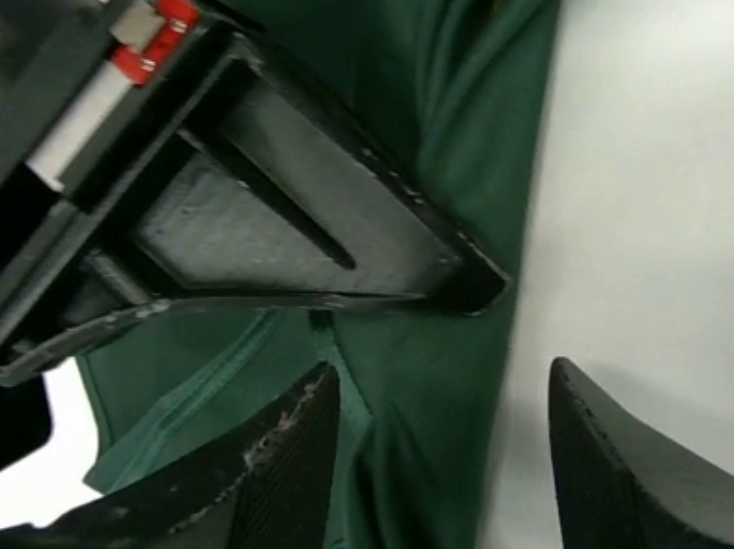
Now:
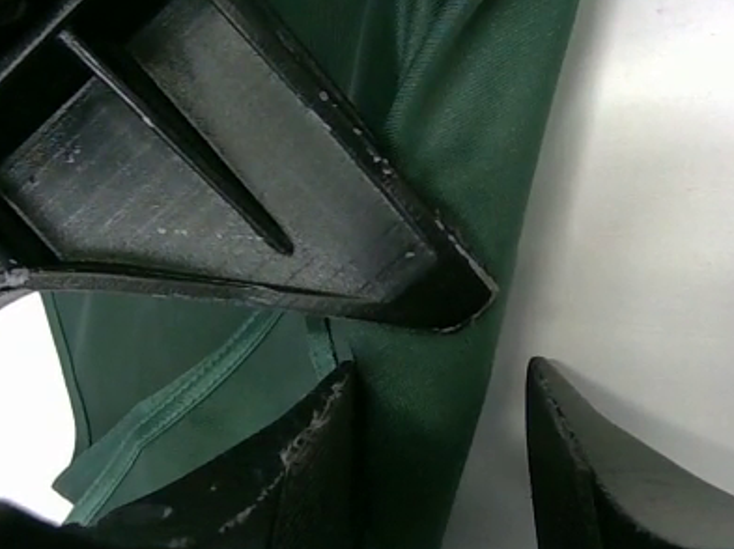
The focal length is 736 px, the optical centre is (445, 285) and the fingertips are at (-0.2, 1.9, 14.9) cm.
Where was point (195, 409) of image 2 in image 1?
[213, 400]
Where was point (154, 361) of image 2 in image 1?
[169, 366]
